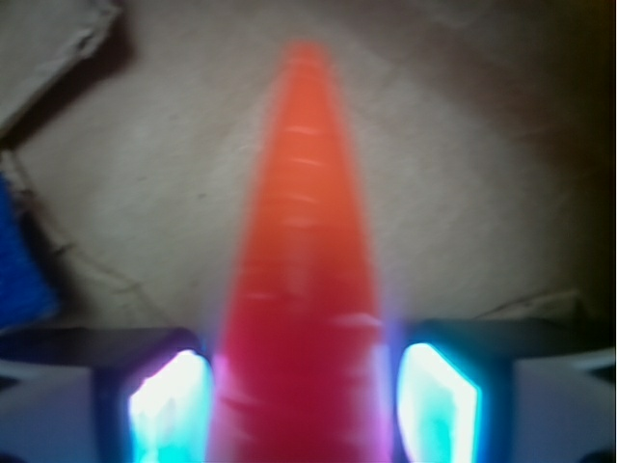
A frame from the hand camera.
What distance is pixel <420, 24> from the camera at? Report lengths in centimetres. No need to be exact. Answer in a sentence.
The z-distance from the camera to pixel <420, 24> is 6 centimetres.
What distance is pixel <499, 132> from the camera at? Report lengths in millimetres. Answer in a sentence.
Relative to the camera, pixel <499, 132> sits at a depth of 62 millimetres.
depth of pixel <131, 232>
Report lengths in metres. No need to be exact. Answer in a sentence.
Relative to the camera, pixel <131, 232> sits at a depth of 0.07 metres.
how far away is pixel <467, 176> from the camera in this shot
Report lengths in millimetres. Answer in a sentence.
Pixel <467, 176> lies at roughly 63 millimetres from the camera.
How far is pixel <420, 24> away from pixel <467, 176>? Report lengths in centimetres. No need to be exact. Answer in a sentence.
The straight-line distance between pixel <420, 24> and pixel <467, 176> is 3 centimetres.
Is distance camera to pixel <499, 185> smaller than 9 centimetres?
Yes
